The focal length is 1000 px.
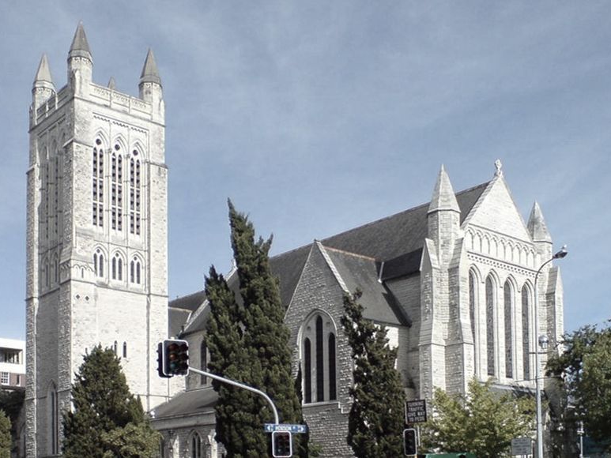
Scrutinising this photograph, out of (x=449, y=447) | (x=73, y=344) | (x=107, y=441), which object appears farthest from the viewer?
(x=73, y=344)

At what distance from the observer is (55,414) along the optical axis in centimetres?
6531

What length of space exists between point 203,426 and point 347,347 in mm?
13414

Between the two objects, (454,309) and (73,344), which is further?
(73,344)

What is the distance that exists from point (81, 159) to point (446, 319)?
29.9 meters

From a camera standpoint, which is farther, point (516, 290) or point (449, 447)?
point (516, 290)

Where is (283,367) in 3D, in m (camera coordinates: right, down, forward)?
(-0.90, 5.64, 40.80)

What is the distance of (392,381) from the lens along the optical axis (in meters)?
39.4

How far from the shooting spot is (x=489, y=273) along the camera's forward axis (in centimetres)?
5062

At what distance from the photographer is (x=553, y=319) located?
5188 cm

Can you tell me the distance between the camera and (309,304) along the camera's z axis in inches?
1931

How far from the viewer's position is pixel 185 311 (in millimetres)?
71214

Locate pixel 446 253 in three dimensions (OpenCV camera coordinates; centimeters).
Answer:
(673, 115, 4815)

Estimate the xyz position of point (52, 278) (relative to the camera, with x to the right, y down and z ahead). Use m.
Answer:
(-17.00, 3.32, 67.30)

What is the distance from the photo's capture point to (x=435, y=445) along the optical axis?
139 feet

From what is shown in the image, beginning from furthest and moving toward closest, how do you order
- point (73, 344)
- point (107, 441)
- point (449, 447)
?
point (73, 344), point (107, 441), point (449, 447)

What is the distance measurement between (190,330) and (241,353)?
1021 inches

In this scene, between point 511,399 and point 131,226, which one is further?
point 131,226

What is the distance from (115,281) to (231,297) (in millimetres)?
26235

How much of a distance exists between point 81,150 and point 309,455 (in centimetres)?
3197

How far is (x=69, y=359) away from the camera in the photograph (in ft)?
206

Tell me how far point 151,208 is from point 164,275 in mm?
4784

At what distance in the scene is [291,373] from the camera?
135ft
